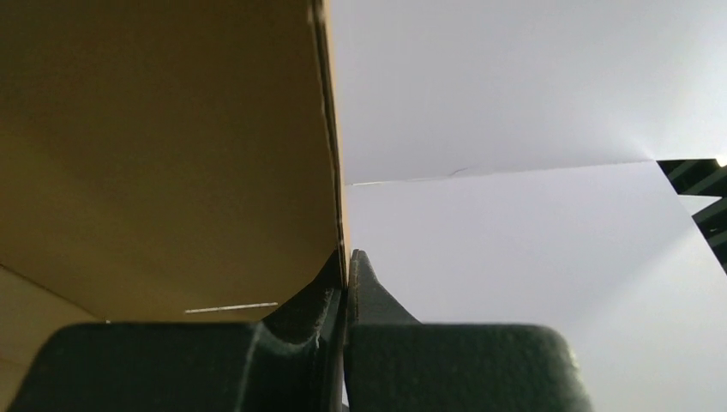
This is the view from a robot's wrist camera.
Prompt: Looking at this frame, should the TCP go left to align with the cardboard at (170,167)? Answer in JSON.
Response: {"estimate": true}

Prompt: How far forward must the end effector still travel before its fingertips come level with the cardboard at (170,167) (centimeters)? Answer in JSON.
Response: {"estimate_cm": 1.2}

